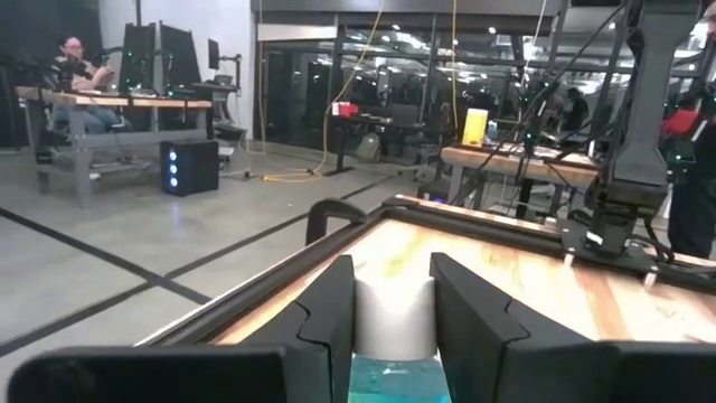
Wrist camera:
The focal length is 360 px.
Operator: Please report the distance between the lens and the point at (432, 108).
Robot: Roughly 478.1 centimetres.
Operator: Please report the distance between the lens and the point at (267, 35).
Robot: Roughly 540.5 centimetres.
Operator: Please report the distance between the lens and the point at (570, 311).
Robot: Roughly 42.4 centimetres.
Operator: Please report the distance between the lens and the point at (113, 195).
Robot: Roughly 326.8 centimetres.
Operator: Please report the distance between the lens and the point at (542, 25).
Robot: Roughly 423.5 centimetres.
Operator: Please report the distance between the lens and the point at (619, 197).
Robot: Roughly 52.0 centimetres.
